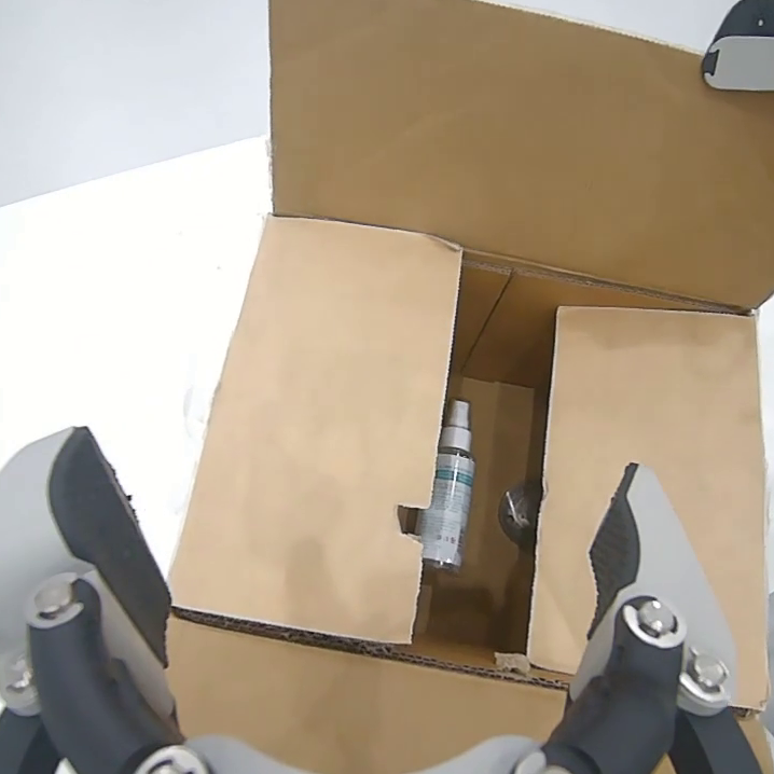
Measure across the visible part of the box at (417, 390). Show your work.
Physical size ≈ 30.8 cm
Edges: (228, 351), (763, 462)
Apparent size = sqrt((763 - 228)^2 + (462 - 351)^2) = 546 px
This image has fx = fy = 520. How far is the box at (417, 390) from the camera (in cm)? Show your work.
Distance from the camera = focal length * physical size / apparent size = 520 * 30.8 / 546 = 29.3 cm
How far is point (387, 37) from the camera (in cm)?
22.3
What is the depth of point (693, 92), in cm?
22.5
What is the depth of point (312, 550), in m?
0.251
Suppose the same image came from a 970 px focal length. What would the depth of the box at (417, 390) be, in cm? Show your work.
Distance from the camera = focal length * physical size / apparent size = 970 * 30.8 / 546 = 54.7 cm
